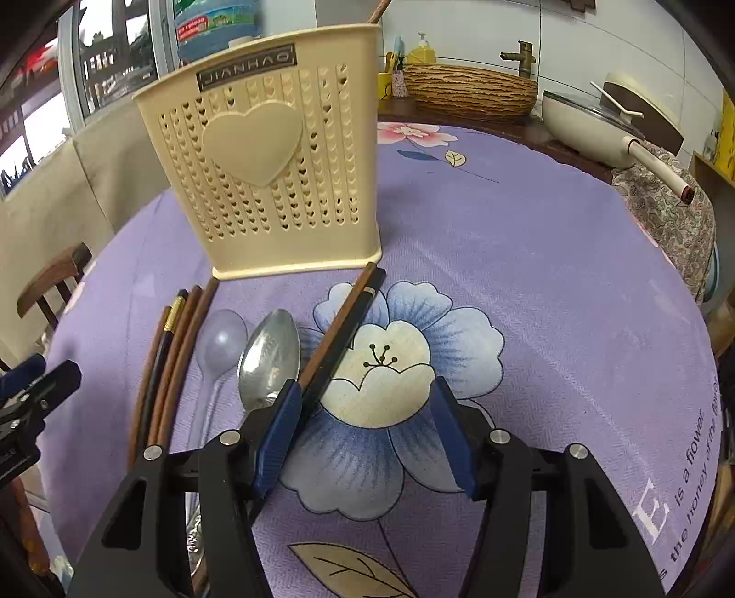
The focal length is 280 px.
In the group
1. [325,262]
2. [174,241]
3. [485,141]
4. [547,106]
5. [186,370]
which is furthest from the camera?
[547,106]

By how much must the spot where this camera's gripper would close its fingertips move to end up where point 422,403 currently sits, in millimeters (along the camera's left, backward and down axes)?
(-26, -1, 9)

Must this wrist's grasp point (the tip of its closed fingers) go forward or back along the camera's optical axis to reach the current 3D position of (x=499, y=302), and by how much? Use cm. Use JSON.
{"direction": "forward", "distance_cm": 3.8}

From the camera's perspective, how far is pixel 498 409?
0.123 metres

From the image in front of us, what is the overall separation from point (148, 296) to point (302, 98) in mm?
205

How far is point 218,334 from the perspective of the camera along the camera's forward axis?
5.92 inches

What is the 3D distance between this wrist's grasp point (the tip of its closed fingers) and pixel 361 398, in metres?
0.009

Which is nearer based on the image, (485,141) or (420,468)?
(420,468)

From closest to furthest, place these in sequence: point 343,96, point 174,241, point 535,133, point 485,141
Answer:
point 343,96, point 174,241, point 485,141, point 535,133

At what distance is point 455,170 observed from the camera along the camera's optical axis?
0.999 feet

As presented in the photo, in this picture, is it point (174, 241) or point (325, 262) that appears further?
point (174, 241)

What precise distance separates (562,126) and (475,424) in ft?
2.229

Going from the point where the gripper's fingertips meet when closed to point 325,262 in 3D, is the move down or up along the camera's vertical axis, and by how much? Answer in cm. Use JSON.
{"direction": "up", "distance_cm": 7.0}

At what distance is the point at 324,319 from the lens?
0.168 meters

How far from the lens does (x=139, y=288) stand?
20.2 centimetres

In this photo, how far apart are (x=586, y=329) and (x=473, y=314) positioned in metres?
0.081

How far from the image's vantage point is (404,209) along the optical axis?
244mm

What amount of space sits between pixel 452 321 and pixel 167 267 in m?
0.249

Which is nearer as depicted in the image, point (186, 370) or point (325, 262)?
point (186, 370)

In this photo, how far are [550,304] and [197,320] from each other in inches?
9.37

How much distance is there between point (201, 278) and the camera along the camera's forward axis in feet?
0.660

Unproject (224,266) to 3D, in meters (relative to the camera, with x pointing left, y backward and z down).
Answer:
(0.108, -0.193, -0.034)

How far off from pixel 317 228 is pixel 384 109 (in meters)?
0.678

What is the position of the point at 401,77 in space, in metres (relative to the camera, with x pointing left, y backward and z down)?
(-0.117, -0.715, -0.795)

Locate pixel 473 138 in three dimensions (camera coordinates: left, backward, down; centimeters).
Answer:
(-18.6, -40.1, -29.9)

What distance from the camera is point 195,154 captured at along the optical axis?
0.121 metres

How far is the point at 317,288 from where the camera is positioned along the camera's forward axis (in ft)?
0.609
